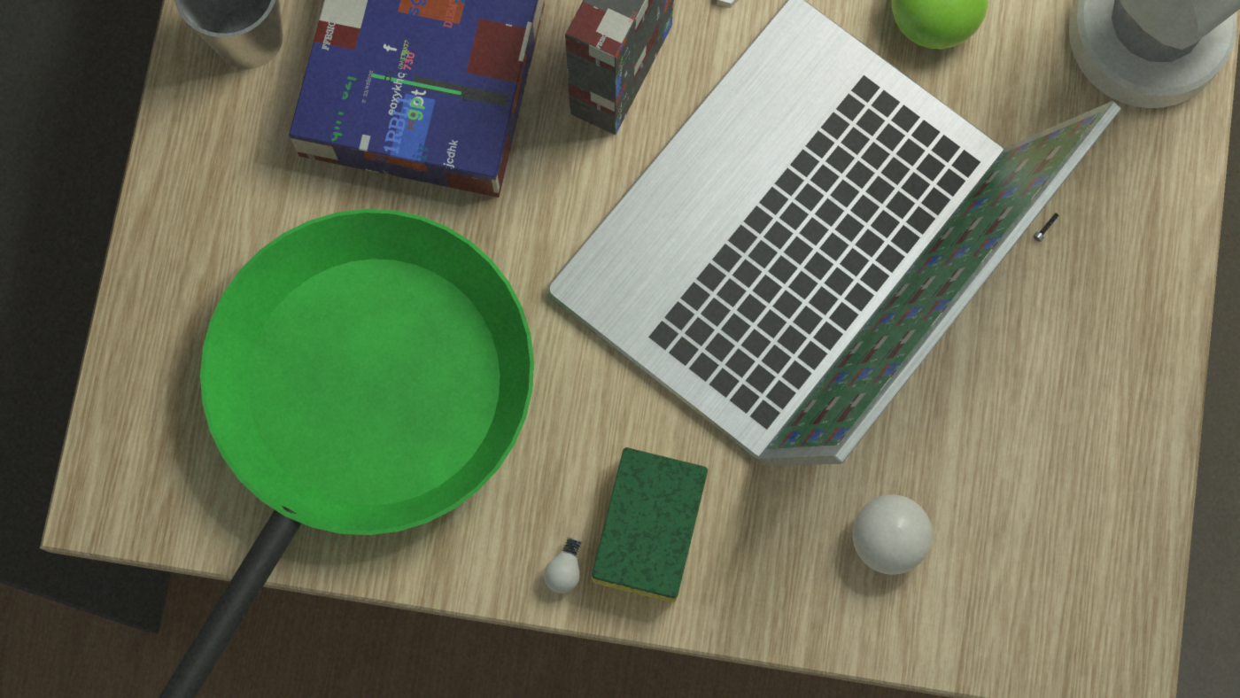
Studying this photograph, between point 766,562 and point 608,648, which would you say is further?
point 608,648

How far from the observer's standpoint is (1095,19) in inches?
58.17

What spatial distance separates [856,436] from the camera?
4.093ft

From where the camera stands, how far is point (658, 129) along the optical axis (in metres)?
1.494

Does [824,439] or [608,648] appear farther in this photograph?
[608,648]

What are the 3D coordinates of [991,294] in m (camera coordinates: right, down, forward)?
(0.278, -0.041, 1.466)

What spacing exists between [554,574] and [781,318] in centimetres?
25.3

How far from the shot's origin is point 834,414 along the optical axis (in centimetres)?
132.0

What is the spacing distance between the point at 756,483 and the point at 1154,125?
41.4cm

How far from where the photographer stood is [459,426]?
56.66 inches

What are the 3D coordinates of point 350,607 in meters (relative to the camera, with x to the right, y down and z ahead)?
(-0.322, 0.309, 2.340)

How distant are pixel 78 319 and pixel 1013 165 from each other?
90.6cm

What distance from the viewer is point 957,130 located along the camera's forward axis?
1.482 m

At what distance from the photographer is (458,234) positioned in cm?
142.9

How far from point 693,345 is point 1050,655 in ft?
1.118

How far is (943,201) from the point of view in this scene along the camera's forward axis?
1.469 m

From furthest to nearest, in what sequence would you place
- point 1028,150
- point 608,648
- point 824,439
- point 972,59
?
point 608,648
point 972,59
point 1028,150
point 824,439
